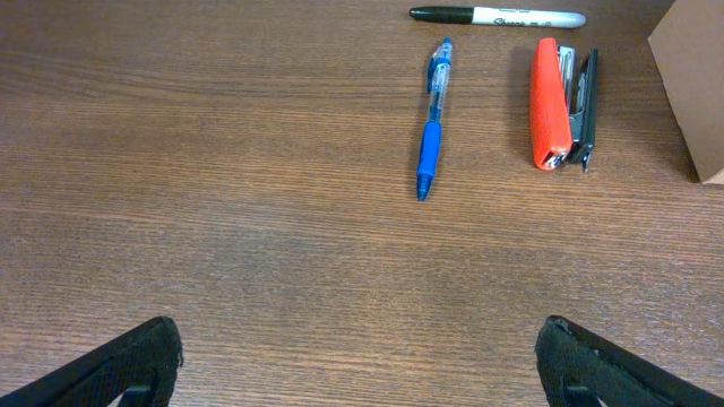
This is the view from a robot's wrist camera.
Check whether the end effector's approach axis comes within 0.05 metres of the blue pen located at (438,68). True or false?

False.

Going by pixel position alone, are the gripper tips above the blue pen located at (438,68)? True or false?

False.

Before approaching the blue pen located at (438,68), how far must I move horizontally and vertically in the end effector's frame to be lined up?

Right by 0.055 metres, up by 0.044 metres.

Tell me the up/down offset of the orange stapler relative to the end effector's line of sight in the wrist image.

Up by 0.028 metres.

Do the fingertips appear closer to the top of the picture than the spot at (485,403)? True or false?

True.

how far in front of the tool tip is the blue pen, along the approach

~0.214 metres.

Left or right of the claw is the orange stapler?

Right.

